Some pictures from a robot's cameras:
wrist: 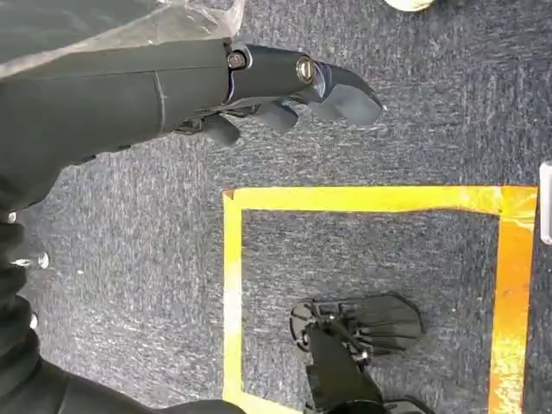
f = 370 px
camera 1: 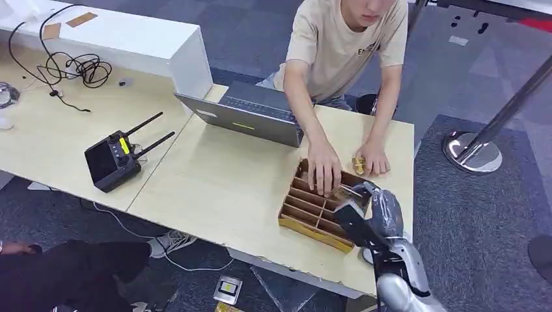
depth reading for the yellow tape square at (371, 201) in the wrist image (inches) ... 26.2
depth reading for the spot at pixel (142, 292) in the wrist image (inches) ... 38.0
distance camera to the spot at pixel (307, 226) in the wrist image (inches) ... 28.7
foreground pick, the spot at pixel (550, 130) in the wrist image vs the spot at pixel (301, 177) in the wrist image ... spot at pixel (550, 130) in the wrist image
